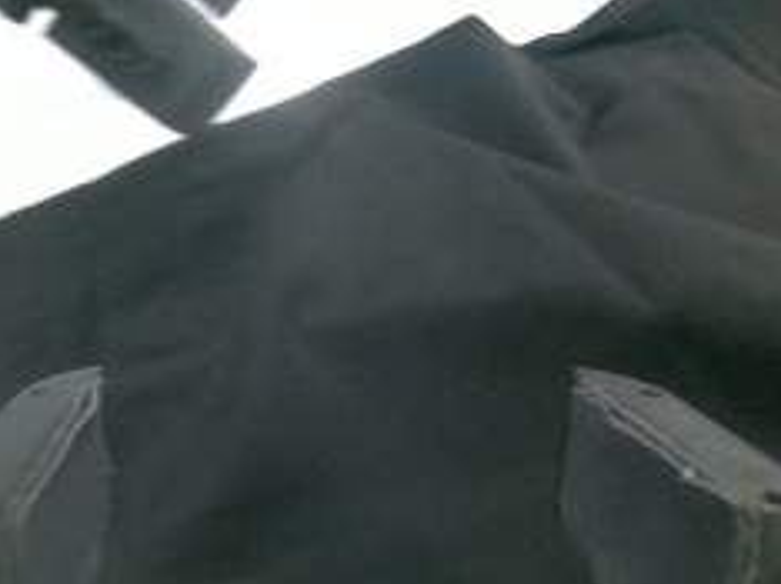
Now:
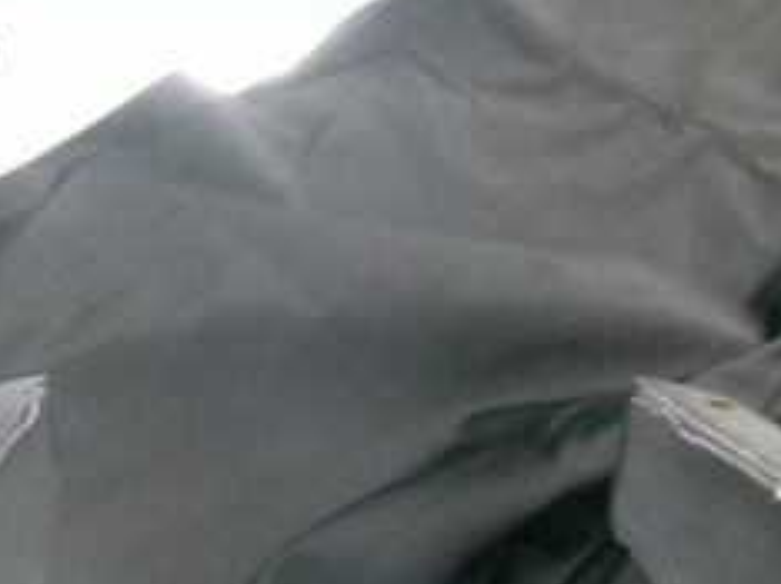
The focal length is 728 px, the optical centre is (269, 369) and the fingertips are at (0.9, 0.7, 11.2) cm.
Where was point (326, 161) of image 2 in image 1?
[616, 140]
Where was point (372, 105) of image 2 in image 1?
[664, 83]
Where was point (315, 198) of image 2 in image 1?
[606, 180]
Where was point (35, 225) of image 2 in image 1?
[306, 169]
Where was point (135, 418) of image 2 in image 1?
[429, 400]
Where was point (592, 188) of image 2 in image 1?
out of view
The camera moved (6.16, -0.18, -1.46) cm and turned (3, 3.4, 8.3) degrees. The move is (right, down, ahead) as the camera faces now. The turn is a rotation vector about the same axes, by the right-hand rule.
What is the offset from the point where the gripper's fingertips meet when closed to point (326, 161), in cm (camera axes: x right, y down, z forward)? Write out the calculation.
In image 1: (616, 140)
Lens distortion: small
Corrected for the turn = (616, 140) rotated by (-3, -3.4, -8.3) degrees = (527, 144)
Disparity in x = 527 - 326 = 201 px
Pixels from centre = 527 - 269 = 258 px
Depth = (focal length * move right - pixels from centre * move ahead) / disparity = (728 * 6.16 - 258 * (-1.46)) / 201 = (4484.48 - (-376.68)) / 201 = 4861.16 / 201 = 24.2 cm
Right of the camera = (x - centre x) * depth / focal length = (326 - 269) * 24.2 / 728 = 1.9 cm
Down from the camera = (y - centre y) * depth / focal length = (161 - 369) * 24.2 / 728 = -6.9 cm
From the fingertips = (right, down, depth) - fingertips = (1.9, -6.9, 24.2) - (0.9, 0.7, 11.2) = (1.0, -7.6, 13.0) cm
Between the fingers? no
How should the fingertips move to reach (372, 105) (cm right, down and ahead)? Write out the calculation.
In image 1: (664, 83)
Lens distortion: small
Corrected for the turn = (664, 83) rotated by (-3, -3.4, -8.3) degrees = (563, 85)
Disparity in x = 563 - 372 = 191 px
Pixels from centre = 563 - 269 = 294 px
Depth = (focal length * move right - pixels from centre * move ahead) / disparity = (728 * 6.16 - 294 * (-1.46)) / 191 = (4484.48 - (-429.24)) / 191 = 4913.72 / 191 = 25.7 cm
Right of the camera = (x - centre x) * depth / focal length = (372 - 269) * 25.7 / 728 = 3.6 cm
Down from the camera = (y - centre y) * depth / focal length = (105 - 369) * 25.7 / 728 = -9.3 cm
From the fingertips = (right, down, depth) - fingertips = (3.6, -9.3, 25.7) - (0.9, 0.7, 11.2) = (2.7, -10.0, 14.5) cm
Between the fingers? no
